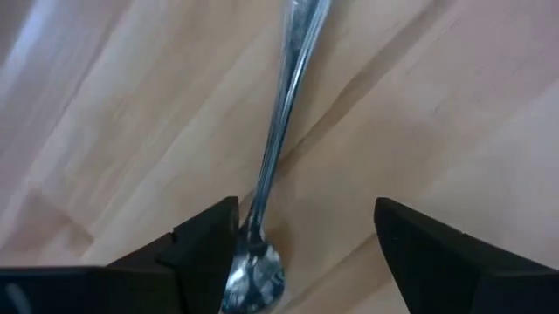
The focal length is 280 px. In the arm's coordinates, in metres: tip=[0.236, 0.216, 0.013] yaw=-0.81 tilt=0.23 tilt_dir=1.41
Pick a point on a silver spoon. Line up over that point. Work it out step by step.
Silver spoon: pixel (276, 147)
Going straight down, the gripper lands at: (309, 199)
Offset right in the image ≈ -0.013 m
Offset up in the image ≈ 0.022 m
Image right, in the arm's axes = (cos(yaw), sin(yaw)) = (cos(-0.81), sin(-0.81)) = (0.689, -0.724)
Image up, in the arm's axes = (-sin(yaw), cos(yaw)) = (0.724, 0.689)
Move = offset right × image right + offset up × image up = -0.013 × (0.689, -0.724) + 0.022 × (0.724, 0.689) = (0.007, 0.025) m
New position = tip + move = (0.236, 0.216) + (0.007, 0.025) = (0.243, 0.241) m
Length of the move = √(0.007² + 0.025²) = 0.026 m
Lined up before the move (within 0.02 m)? 0.026 ≥ 0.02, so no
